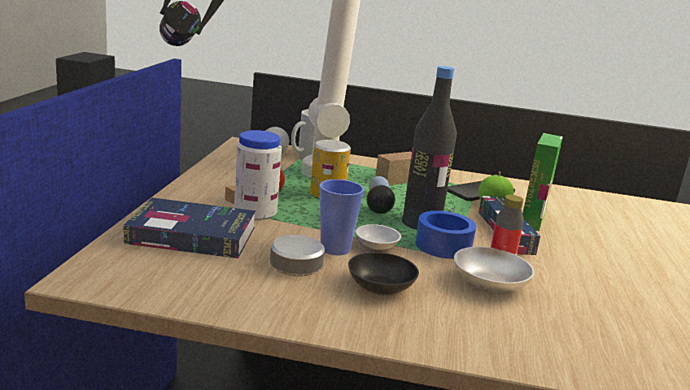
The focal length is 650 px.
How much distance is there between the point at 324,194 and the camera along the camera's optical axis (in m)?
1.05

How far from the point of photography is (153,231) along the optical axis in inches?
40.77

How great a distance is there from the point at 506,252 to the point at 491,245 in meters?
0.03

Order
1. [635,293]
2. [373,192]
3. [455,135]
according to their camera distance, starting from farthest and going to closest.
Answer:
[373,192], [455,135], [635,293]

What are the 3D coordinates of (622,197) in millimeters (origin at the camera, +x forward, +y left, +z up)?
(1539, -654, -7)

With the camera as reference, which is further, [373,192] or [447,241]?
[373,192]

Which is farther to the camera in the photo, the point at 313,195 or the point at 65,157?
the point at 313,195

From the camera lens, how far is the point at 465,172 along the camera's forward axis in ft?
5.24

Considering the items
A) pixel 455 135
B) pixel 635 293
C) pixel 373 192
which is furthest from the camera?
pixel 373 192

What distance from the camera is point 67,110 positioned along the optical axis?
1.17 metres

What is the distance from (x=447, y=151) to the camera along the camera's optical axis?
1176mm

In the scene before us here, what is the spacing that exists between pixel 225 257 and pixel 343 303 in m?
0.22

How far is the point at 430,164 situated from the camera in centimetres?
117.8

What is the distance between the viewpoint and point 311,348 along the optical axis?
83.7 cm

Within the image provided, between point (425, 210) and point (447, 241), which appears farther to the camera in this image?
point (425, 210)

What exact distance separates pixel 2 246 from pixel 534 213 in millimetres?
952

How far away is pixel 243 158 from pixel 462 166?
832 mm

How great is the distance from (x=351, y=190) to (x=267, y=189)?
164 millimetres

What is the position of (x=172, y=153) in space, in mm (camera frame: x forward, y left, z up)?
(1681, 446, 106)

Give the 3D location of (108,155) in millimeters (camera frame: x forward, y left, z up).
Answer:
(1351, 490, 82)

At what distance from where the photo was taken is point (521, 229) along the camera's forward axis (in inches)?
42.84

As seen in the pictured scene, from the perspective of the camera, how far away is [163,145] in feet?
5.32

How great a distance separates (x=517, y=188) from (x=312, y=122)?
50.6 cm
